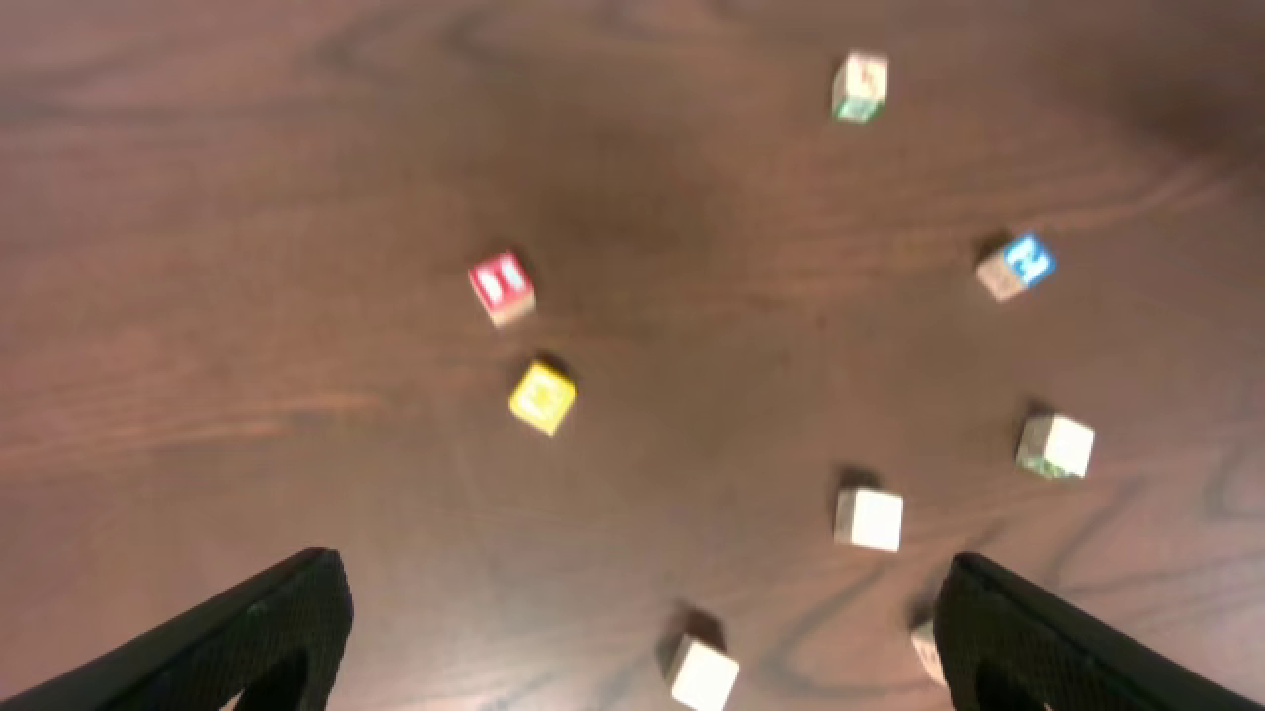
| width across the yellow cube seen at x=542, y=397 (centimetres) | 3.2 |
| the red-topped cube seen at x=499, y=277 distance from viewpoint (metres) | 0.393 |
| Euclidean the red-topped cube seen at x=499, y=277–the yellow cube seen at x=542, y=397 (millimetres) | 79 |
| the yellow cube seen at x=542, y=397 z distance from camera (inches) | 15.0 |
